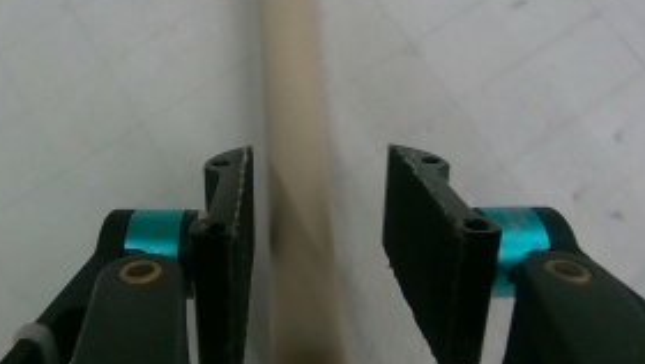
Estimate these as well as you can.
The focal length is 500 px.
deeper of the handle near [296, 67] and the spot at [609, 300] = handle near [296, 67]
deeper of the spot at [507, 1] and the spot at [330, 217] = spot at [507, 1]
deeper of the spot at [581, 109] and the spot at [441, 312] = spot at [581, 109]
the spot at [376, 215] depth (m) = 0.13
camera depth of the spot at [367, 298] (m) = 0.12
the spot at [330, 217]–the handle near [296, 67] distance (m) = 0.04
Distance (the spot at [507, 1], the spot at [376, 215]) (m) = 0.07
